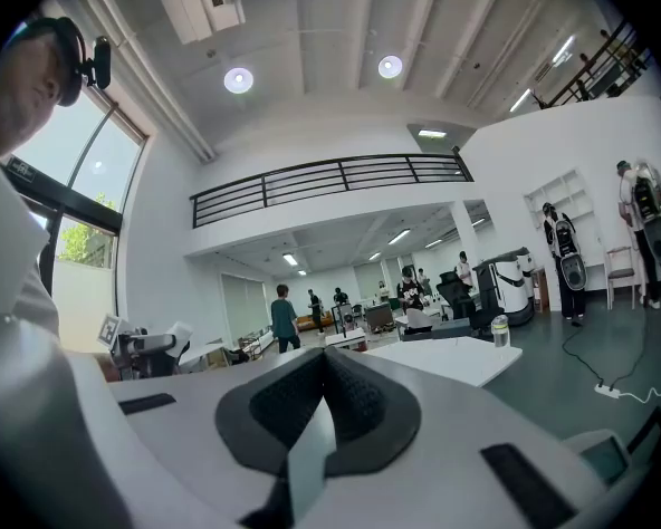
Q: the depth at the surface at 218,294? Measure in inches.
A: about 134.5in
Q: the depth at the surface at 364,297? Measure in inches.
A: about 232.0in
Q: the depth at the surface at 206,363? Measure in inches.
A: about 84.3in
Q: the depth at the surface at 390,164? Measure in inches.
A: about 123.0in
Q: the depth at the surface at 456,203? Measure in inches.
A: about 112.5in
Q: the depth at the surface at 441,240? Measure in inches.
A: about 226.5in
